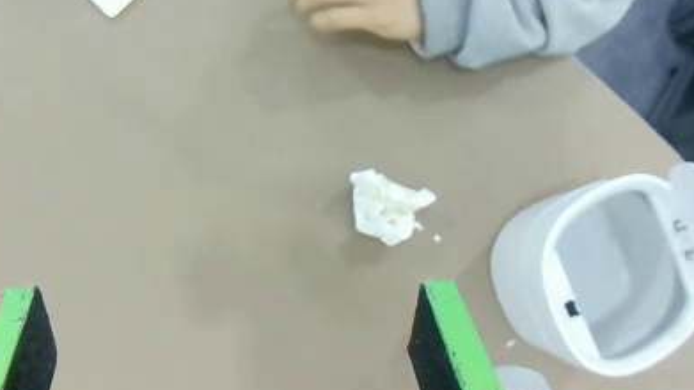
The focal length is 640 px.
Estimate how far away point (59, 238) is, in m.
0.55
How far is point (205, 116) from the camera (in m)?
0.57
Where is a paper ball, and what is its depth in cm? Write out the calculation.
Position in the image: (389, 206)
Edges: (351, 197), (418, 221)
Size in pixels = √((418 − 351)² + (221 − 197)²) = 71 px
True size ≈ 6.1 cm
Depth = focal length × true size ÷ size in pixels = 640 × 6.1 ÷ 71 = 55.0 cm
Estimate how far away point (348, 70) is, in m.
0.57
